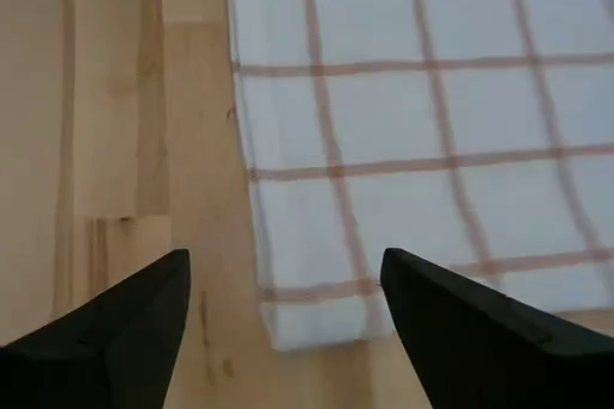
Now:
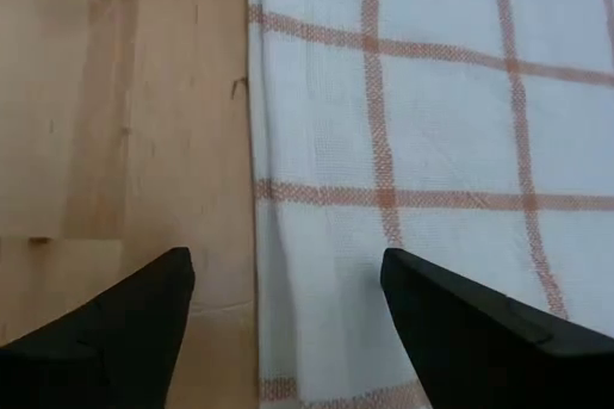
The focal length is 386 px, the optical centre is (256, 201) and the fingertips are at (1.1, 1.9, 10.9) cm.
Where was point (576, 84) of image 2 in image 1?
[489, 69]
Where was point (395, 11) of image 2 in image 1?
[334, 44]
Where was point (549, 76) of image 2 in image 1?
[464, 68]
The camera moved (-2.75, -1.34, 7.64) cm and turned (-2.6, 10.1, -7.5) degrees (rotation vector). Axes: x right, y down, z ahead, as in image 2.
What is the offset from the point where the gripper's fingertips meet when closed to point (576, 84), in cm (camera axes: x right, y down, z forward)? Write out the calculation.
Same point in image 1: (489, 69)
Lens distortion: small
Corrected for the turn = (489, 69) rotated by (2.6, -10.1, 7.5) degrees = (422, 87)
Parallax in x = 422 - 576 = -154 px
Pixels from centre = 422 - 256 = 166 px
Depth = (focal length * move right - pixels from centre * move ahead) / parallax = (386 * (-2.75) - 166 * 7.64) / (-154) = (-1061.5 - 1268.24) / (-154) = -2329.74 / (-154) = 15.1 cm
Right of the camera ≈ 12.7 cm
Down from the camera ≈ -4.7 cm
Offset = (right, down, depth) - fingertips = (12.7, -4.7, 15.1) - (1.1, 1.9, 10.9) = (11.6, -6.6, 4.2) cm
Between the fingers? no
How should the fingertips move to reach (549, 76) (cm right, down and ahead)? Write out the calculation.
Same point in image 1: (464, 68)
Lens distortion: small
Corrected for the turn = (464, 68) rotated by (2.6, -10.1, 7.5) degrees = (401, 82)
Parallax in x = 401 - 549 = -148 px
Pixels from centre = 401 - 256 = 145 px
Depth = (focal length * move right - pixels from centre * move ahead) / parallax = (386 * (-2.75) - 145 * 7.64) / (-148) = (-1061.5 - 1107.8) / (-148) = -2169.3 / (-148) = 14.7 cm
Right of the camera = (x - centre x) * depth / focal length = (549 - 256) * 14.7 / 386 = 11.2 cm
Down from the camera = (y - centre y) * depth / focal length = (76 - 201) * 14.7 / 386 = -4.8 cm
Offset = (right, down, depth) - fingertips = (11.2, -4.8, 14.7) - (1.1, 1.9, 10.9) = (10.1, -6.7, 3.8) cm
Between the fingers? no
